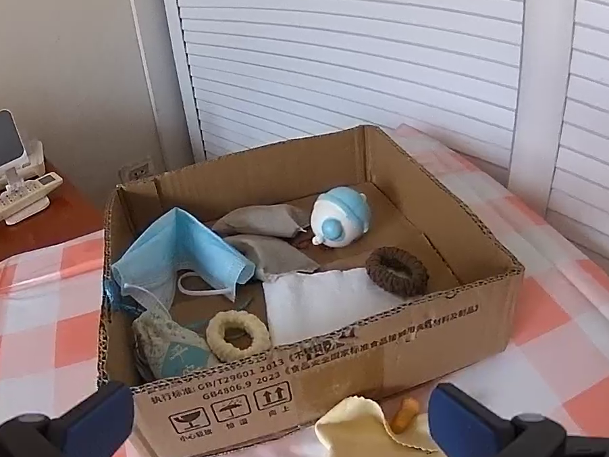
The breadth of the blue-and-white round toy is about 0.048 m.
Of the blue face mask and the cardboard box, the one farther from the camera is the blue face mask.
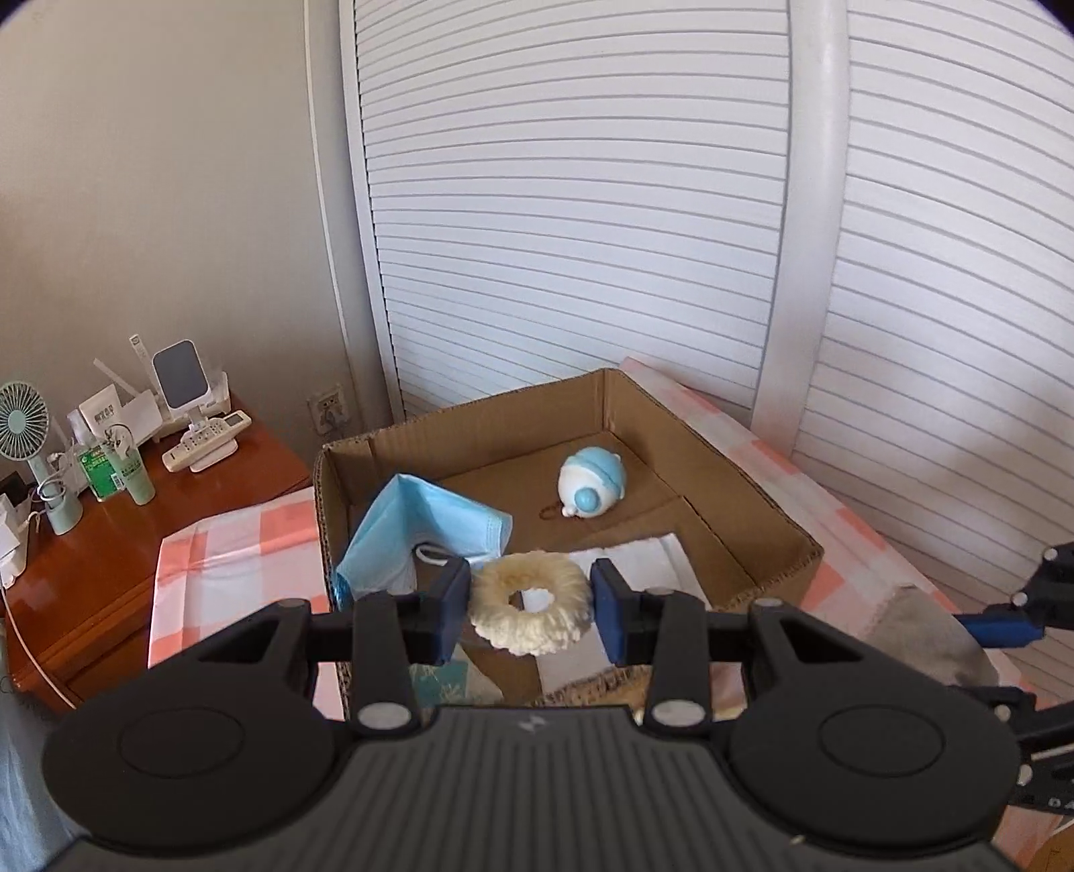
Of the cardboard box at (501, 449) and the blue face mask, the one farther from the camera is the cardboard box.
